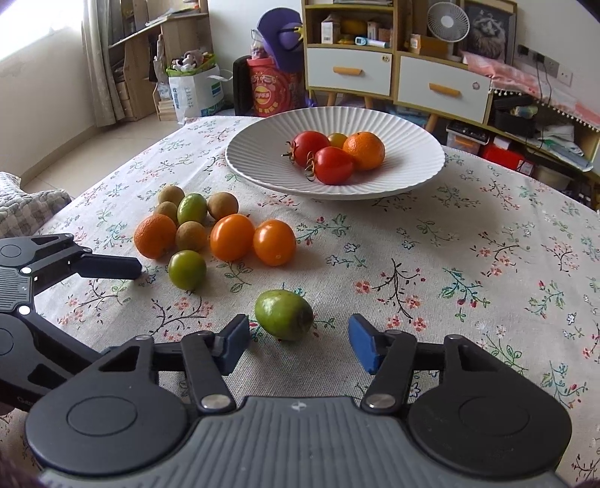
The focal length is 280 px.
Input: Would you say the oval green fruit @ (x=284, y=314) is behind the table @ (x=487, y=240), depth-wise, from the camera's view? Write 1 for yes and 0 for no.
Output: 0
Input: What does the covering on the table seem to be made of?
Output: Printed fabric
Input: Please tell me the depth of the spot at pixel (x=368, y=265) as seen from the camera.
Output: About 0.188 m from the camera.
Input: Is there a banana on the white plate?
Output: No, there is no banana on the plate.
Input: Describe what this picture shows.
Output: A black gripper with blue-tipped jaws is positioned around a green fruit on a floral tablecloth, with more small fruits and a white plate of red and orange ones beyond it, and shelves and drawers in the background.
